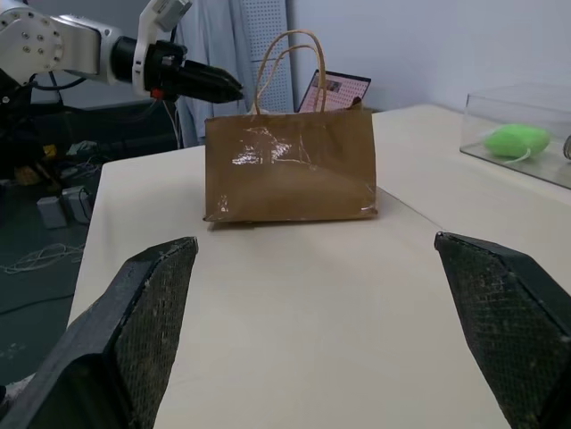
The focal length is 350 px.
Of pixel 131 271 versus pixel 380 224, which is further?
pixel 380 224

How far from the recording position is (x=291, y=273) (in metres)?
0.344

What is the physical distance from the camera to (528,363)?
0.065 metres

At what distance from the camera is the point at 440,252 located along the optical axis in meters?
0.101

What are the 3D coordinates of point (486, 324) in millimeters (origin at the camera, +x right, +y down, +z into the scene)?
(46, 25, 77)

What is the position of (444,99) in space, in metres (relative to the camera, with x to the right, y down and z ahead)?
(0.373, -0.258, 0.795)

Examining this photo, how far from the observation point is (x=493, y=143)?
54.5cm

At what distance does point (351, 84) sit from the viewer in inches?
39.42

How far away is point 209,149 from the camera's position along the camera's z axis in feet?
1.366

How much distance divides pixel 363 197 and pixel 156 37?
0.279 meters

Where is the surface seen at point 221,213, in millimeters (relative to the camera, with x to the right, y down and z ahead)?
(-69, -1, 416)

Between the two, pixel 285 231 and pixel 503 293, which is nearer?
pixel 503 293

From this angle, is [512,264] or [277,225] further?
[277,225]

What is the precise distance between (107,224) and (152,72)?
0.217 metres

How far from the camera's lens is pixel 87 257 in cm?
40.6

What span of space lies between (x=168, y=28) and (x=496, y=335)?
38.7cm

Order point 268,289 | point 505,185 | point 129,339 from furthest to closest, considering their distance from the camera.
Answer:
point 505,185, point 268,289, point 129,339

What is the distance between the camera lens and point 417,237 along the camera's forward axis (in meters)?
0.377

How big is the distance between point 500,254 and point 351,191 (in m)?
0.339

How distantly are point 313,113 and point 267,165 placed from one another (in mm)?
80

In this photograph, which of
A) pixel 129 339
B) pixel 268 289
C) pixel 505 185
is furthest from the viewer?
pixel 505 185

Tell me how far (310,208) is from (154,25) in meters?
0.250

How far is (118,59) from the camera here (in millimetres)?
362
